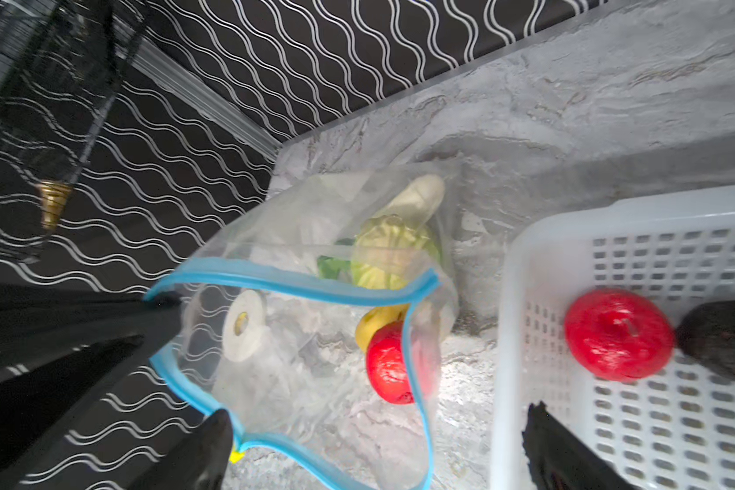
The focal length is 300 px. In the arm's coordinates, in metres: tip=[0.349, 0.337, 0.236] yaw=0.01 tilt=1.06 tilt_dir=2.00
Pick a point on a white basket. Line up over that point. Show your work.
White basket: at (511, 321)
Spot straight below the gripper: (489, 416)
Offset right in the picture: about 0.024 m
Offset up in the picture: about 0.051 m
Picture right, in the arm's axes = (cos(yaw), sin(yaw)) = (cos(0.01), sin(0.01)) = (1.000, 0.010)
Picture up, in the arm's axes = (-sin(yaw), cos(yaw)) = (-0.010, 1.000)
Move = offset right * picture right + offset up * picture up = 0.024 * (1.000, 0.010) + 0.051 * (-0.010, 1.000) = (0.023, 0.051) m
New position = tip + move = (0.349, 0.337) + (0.023, 0.051) = (0.372, 0.388) m
Length of the move = sqrt(0.023^2 + 0.051^2) = 0.056 m
Lined up to begin with (within 0.02 m)? 0.056 >= 0.02, so no
